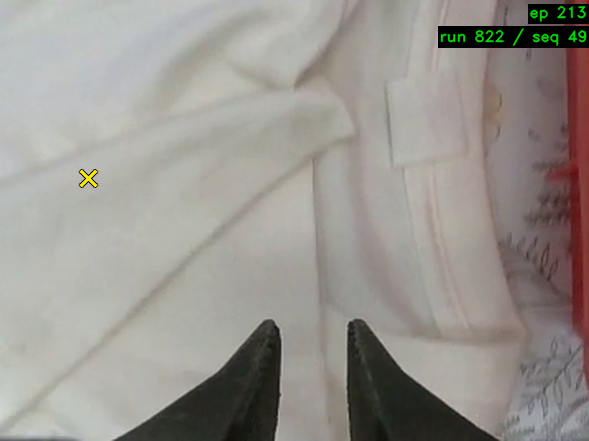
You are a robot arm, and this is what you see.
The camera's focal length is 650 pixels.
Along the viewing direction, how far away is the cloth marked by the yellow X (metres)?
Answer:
About 0.244 metres
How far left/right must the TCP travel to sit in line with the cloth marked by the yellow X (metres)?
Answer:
0.086 metres to the left
